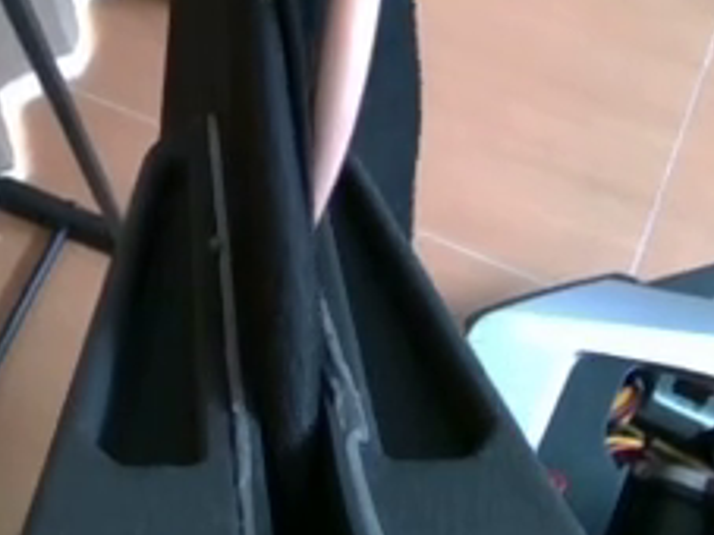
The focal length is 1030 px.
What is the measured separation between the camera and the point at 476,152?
1.452m

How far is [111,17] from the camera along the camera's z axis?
59.38 inches

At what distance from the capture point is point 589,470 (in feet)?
3.590

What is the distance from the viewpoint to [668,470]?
111.5 cm

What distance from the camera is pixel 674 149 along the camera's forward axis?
4.787 feet

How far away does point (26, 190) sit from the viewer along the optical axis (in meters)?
1.379

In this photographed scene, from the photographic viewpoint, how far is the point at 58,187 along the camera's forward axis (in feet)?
4.589
